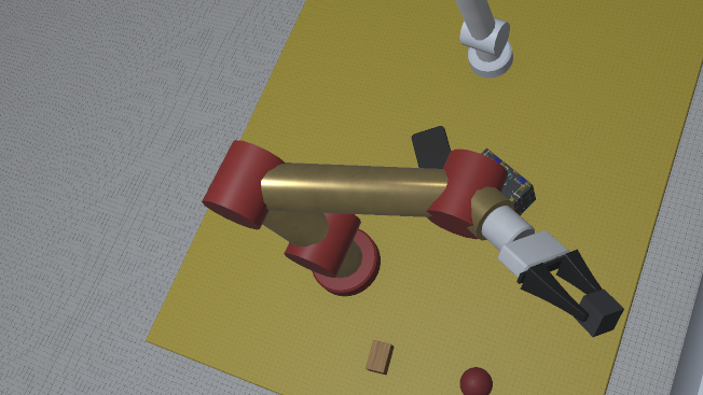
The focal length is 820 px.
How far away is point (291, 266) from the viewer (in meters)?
1.622

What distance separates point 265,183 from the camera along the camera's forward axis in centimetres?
127.2

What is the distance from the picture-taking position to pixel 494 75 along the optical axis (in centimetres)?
163.9

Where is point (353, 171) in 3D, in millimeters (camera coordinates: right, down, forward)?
(3, -40, 1273)

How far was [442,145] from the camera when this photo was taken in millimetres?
1616

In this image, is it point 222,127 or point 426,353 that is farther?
point 222,127

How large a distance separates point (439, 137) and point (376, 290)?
33.1 cm

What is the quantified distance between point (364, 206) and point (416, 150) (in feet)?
1.290

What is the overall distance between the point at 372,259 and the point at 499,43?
0.483m

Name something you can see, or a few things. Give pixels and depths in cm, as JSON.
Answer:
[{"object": "block", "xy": [380, 357], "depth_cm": 147.6}, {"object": "ball", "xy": [476, 383], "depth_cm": 137.8}]

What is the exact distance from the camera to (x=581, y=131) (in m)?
1.551

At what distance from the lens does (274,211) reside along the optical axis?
1319 mm

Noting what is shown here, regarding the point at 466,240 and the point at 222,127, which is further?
the point at 222,127

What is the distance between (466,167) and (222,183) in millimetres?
375

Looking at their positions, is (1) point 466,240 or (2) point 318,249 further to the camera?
(1) point 466,240

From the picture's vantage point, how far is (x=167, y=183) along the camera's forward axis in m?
2.875

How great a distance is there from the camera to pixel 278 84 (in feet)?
5.892

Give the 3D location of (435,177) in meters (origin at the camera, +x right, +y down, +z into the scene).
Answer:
(0.129, -0.032, 1.259)
